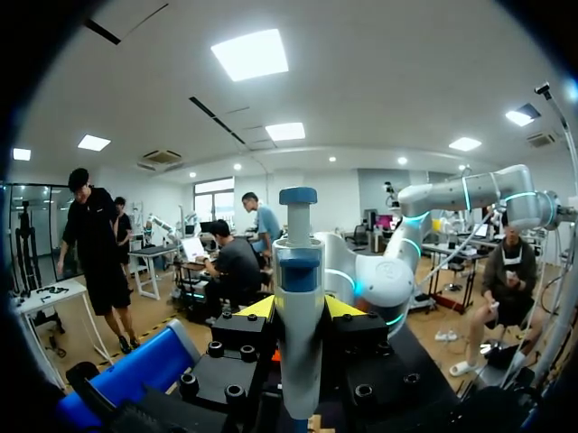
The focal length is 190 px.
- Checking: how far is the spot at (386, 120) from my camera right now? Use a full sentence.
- The camera sees the spot at (386, 120) at a depth of 8.1 feet.
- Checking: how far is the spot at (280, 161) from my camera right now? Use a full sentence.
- The camera sees the spot at (280, 161) at a depth of 14.7 feet.
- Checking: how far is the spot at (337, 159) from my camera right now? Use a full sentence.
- The camera sees the spot at (337, 159) at a depth of 14.5 feet.
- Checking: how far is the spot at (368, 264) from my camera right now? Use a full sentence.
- The camera sees the spot at (368, 264) at a depth of 1.0 feet.
